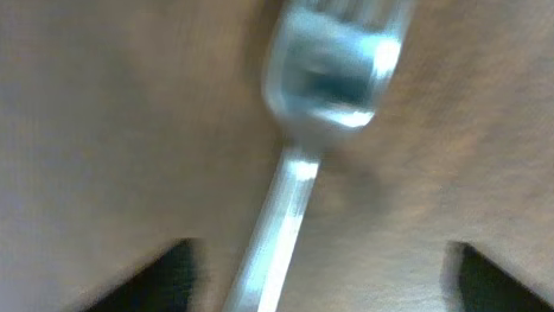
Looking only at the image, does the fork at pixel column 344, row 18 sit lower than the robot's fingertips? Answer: no
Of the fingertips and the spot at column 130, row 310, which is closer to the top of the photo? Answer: the fingertips
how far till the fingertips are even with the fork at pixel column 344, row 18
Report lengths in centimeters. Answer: roughly 2.6 cm
